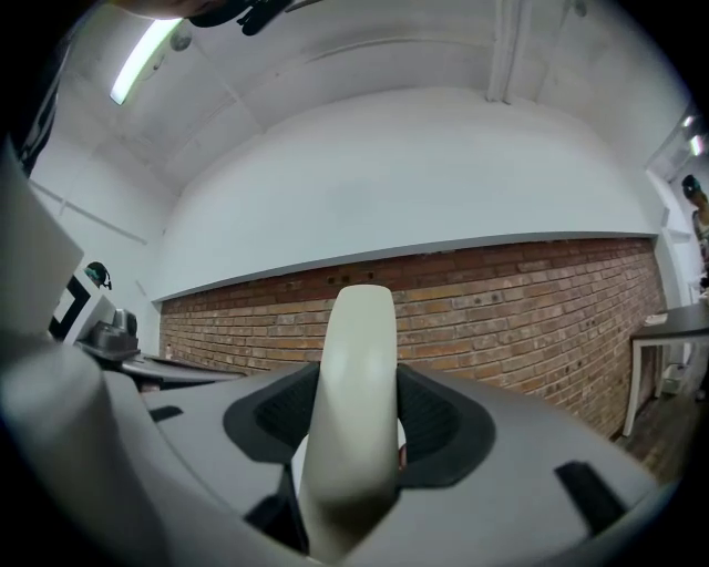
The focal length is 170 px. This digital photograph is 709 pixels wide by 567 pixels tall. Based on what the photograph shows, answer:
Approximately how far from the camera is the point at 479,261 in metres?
0.665

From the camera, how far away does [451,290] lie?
2.194 ft

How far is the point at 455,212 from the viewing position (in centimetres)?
60.3

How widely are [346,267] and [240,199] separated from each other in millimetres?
976

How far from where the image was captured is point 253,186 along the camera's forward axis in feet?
3.311

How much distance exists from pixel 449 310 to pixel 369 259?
1.337ft

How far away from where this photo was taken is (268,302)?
88.2 cm

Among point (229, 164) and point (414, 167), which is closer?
point (414, 167)

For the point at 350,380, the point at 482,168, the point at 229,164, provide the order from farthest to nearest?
the point at 229,164 > the point at 482,168 > the point at 350,380

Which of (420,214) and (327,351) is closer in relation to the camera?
(327,351)

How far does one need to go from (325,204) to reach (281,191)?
36.8cm

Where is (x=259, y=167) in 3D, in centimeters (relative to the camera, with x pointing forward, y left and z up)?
(107.5, 78.0, 92.8)

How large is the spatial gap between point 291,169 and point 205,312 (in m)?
1.236

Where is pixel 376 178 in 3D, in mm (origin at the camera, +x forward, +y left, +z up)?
(744, -95, 516)

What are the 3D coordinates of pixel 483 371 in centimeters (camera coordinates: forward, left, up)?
(54.8, -52.5, -36.7)

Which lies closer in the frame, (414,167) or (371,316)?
(371,316)

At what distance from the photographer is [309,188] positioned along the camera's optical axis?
836mm

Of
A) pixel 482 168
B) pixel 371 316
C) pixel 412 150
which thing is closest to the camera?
pixel 371 316

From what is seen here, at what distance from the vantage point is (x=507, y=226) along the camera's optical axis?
0.532m

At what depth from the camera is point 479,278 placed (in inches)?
25.52

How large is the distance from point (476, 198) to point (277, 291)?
109.6cm

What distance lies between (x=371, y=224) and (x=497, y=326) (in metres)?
0.699

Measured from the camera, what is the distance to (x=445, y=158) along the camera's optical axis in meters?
0.688
